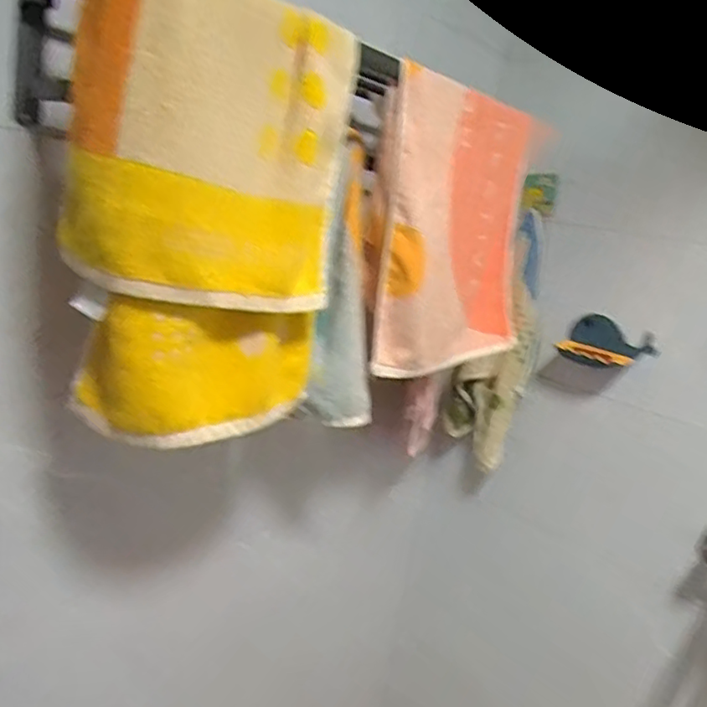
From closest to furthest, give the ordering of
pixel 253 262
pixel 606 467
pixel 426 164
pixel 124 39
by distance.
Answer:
pixel 124 39 → pixel 253 262 → pixel 426 164 → pixel 606 467

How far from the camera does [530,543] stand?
1.204 m

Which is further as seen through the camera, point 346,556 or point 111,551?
point 346,556

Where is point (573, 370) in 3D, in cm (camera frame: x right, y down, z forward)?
(40.1, 3.1, 111.5)

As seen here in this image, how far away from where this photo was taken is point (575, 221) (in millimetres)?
1104

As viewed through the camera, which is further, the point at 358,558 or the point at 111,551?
the point at 358,558

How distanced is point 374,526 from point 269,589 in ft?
0.771

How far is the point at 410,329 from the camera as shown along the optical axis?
823mm

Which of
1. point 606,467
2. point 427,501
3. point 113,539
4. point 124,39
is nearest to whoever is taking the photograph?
point 124,39

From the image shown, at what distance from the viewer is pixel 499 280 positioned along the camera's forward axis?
3.161ft

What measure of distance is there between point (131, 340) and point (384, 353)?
34.7 centimetres

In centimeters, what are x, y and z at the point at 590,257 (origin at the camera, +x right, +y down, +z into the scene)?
(42.6, -17.2, 109.5)

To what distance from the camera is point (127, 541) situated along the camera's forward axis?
92.7 cm

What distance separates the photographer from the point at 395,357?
0.821 metres

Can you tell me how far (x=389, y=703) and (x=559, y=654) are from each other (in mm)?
361

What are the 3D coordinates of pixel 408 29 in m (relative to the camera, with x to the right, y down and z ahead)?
(0.096, -0.566, 1.070)

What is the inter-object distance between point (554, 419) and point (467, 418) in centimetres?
17.2

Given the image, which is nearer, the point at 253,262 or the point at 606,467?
the point at 253,262

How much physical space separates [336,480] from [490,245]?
520 mm

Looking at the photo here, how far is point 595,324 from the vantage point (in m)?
1.105

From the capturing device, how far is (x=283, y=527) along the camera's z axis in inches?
43.72

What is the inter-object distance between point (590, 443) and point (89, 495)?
2.801 feet

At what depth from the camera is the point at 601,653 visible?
1123 mm
